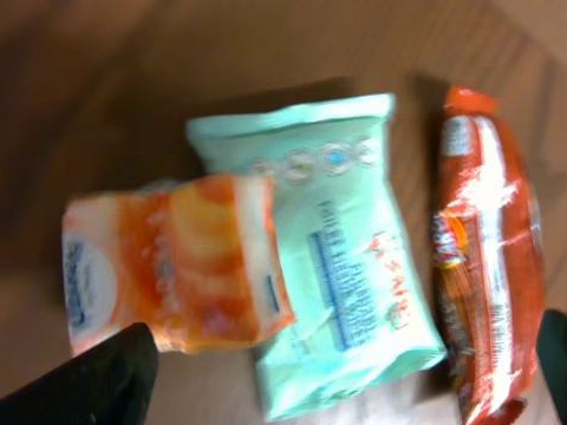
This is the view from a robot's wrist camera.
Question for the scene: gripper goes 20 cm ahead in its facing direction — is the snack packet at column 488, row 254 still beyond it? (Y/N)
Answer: N
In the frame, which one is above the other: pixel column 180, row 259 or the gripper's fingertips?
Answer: pixel column 180, row 259
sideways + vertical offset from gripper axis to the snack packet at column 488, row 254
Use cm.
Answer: 7.5 cm right, 2.9 cm down
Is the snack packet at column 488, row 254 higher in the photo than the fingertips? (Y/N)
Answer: Y
